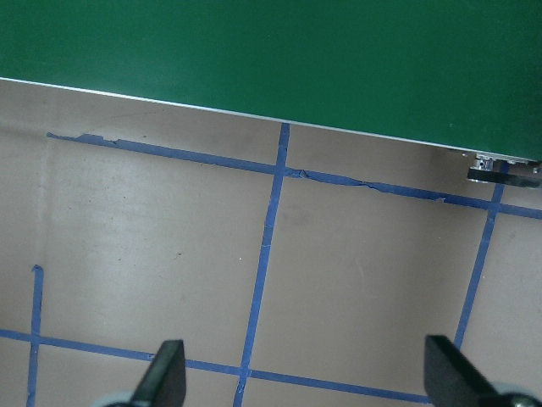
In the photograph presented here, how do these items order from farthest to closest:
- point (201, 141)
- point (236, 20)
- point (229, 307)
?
1. point (229, 307)
2. point (201, 141)
3. point (236, 20)

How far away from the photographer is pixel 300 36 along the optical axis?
33.6 centimetres

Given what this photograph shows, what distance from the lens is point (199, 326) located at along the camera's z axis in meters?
0.46

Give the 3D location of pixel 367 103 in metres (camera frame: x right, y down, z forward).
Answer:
(0.082, -0.087, 0.344)

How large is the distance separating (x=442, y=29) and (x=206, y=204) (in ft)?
0.93

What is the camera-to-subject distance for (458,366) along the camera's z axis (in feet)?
0.39

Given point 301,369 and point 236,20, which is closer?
point 236,20

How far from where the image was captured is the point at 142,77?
340mm

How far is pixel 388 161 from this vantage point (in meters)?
0.42

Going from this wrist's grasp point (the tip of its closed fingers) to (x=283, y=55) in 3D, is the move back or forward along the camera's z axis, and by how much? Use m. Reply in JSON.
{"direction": "forward", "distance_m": 0.178}

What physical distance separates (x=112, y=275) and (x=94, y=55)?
0.24 meters

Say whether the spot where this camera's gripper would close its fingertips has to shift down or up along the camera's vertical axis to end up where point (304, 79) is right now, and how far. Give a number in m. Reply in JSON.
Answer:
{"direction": "up", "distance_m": 0.165}

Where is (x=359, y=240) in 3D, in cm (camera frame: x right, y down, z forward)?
(9.7, 4.1, 43.9)

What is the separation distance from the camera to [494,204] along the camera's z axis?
43.1 centimetres

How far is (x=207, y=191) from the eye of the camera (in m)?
0.43

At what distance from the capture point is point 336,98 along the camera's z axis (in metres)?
0.34

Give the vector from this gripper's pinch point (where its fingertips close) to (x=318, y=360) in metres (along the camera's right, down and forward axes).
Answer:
(0.042, 0.127, 0.303)

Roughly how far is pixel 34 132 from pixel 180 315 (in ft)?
0.84

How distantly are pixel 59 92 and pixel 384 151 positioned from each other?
34.8cm

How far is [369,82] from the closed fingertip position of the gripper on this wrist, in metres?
0.25

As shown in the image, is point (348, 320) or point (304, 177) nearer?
point (304, 177)

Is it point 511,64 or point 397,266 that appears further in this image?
point 397,266

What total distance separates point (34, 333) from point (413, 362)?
1.464 ft

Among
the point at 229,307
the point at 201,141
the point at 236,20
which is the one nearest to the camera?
the point at 236,20

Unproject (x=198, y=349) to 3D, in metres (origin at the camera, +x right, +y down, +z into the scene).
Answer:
(-0.087, 0.171, 0.461)

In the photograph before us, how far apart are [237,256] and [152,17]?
0.823 feet

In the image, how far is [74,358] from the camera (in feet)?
1.52
